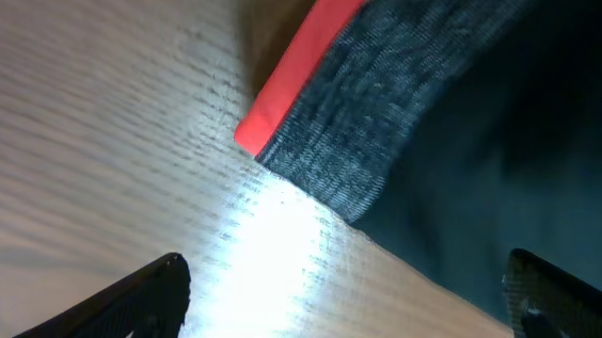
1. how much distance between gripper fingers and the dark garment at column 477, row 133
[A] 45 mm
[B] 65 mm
[B]
